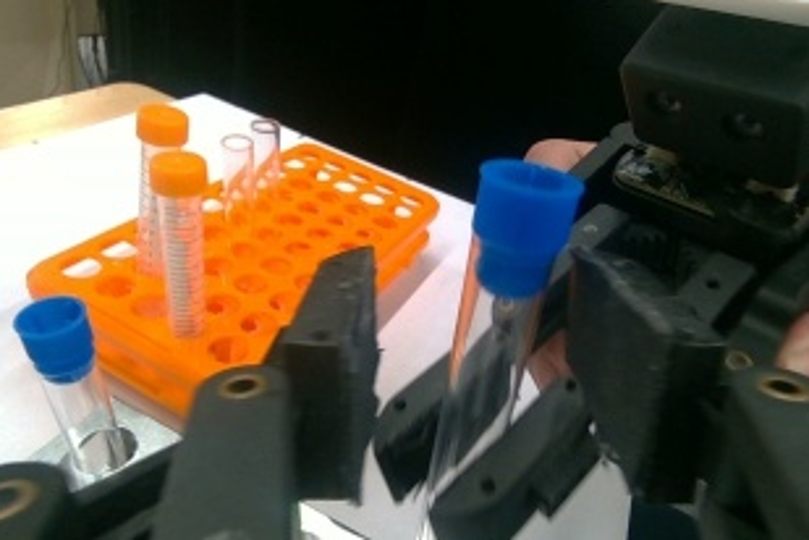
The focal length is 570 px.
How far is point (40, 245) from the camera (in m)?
0.35
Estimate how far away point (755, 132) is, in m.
0.12
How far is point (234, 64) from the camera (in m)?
1.35
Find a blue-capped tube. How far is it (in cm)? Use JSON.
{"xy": [503, 302], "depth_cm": 8.9}
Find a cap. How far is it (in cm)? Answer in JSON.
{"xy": [524, 205], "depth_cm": 8.2}
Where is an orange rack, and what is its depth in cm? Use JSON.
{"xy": [336, 208], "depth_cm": 37.3}
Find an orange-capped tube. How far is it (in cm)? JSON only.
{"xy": [179, 169], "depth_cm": 21.0}
